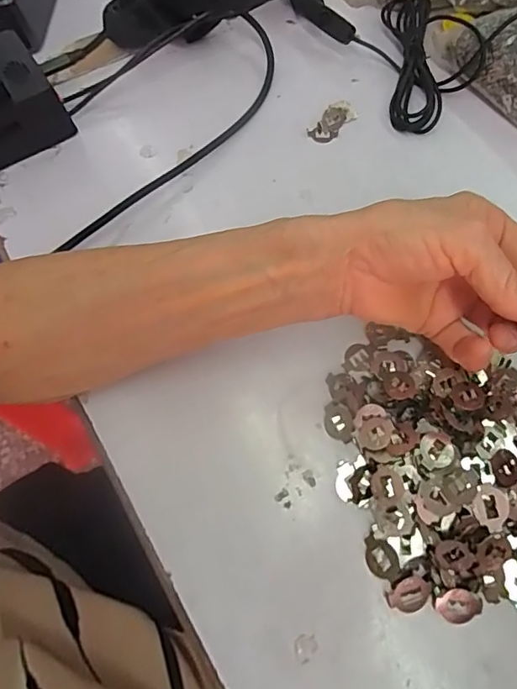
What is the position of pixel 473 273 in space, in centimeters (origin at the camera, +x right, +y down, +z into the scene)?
(9.6, -3.1, 21.4)

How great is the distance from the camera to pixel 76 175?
36.4 centimetres

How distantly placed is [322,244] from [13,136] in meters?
0.24

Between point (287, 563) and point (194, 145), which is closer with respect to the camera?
point (287, 563)

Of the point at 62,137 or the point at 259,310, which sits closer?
the point at 259,310

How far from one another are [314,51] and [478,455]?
33.0 cm

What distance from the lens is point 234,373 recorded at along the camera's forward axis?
0.30m

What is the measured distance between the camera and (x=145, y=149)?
1.193 feet

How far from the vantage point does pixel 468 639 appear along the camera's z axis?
253mm

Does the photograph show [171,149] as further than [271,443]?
Yes

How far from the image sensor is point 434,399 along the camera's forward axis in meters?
0.27

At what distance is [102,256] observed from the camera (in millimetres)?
267

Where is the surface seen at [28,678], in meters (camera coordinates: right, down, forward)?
(-0.117, 0.171, 0.352)

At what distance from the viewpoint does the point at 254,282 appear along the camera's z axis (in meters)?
0.24

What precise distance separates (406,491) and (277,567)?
0.226ft

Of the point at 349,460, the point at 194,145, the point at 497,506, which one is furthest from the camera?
the point at 194,145

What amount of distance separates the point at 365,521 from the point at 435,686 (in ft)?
0.23

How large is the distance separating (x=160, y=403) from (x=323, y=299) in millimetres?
115

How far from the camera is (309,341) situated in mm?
301

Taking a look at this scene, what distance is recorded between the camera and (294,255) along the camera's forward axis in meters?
0.23

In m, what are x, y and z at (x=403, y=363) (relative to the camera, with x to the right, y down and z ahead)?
(0.082, 0.009, 0.286)

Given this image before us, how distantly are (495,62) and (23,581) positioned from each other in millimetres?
460

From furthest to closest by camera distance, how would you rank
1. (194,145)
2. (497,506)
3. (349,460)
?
(194,145) > (349,460) > (497,506)
